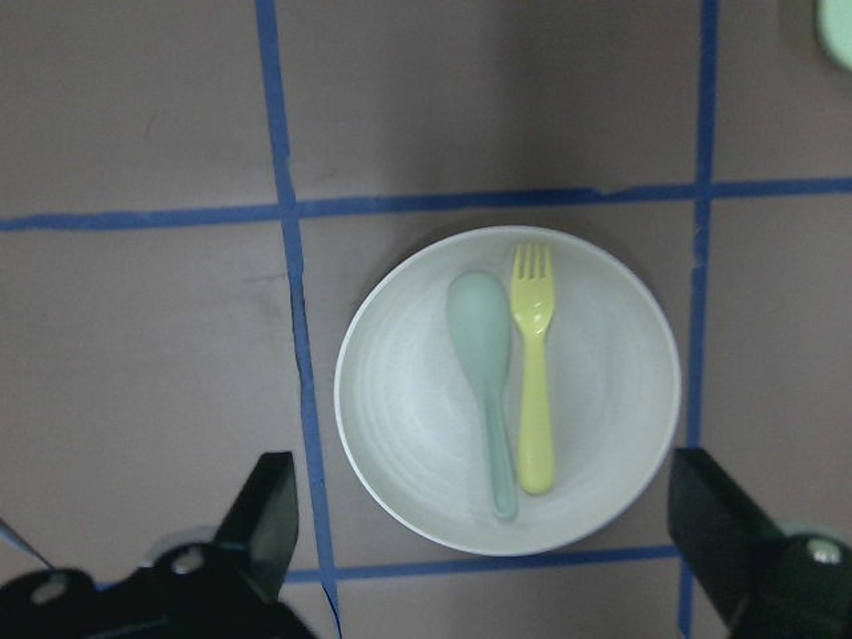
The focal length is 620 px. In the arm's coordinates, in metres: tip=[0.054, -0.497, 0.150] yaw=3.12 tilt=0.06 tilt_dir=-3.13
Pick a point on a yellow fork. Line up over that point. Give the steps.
Yellow fork: pixel (530, 272)
Spot straight below the gripper: (442, 307)
Gap right in the image ≈ 0.052 m
Gap up in the image ≈ 0.021 m
Image right, in the arm's axes = (cos(yaw), sin(yaw)) = (cos(3.12), sin(3.12)) = (-1.000, 0.022)
Image up, in the arm's axes = (-sin(yaw), cos(yaw)) = (-0.022, -1.000)
Move = gap right × image right + gap up × image up = 0.052 × (-1.000, 0.022) + 0.021 × (-0.022, -1.000) = (-0.052, -0.020) m
Goal = tip + move = (0.054, -0.497) + (-0.052, -0.020) = (0.002, -0.517) m
Length of the move = √((-0.052)² + (-0.020)²) = 0.056 m
Lined up already (within 0.02 m)? 0.056 ≥ 0.02, so no
